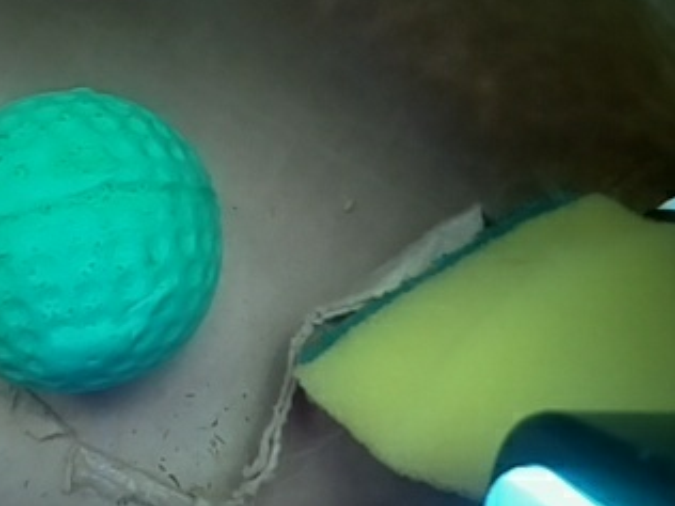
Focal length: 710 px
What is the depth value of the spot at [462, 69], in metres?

0.137 m

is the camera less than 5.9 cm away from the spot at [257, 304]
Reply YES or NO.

NO

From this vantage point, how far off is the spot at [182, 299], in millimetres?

90 mm

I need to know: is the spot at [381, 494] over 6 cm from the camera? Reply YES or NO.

YES

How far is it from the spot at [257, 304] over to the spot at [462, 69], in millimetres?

59 mm

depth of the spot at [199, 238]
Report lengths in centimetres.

9.3 cm

